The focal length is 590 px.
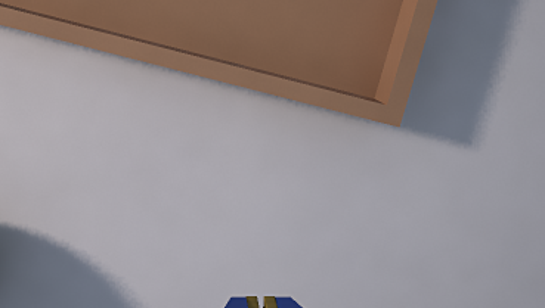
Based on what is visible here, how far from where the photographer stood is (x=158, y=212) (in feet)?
0.837

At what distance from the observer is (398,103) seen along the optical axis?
0.228m

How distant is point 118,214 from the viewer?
254mm

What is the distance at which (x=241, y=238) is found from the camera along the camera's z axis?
260mm

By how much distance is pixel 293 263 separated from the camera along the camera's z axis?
0.865 feet
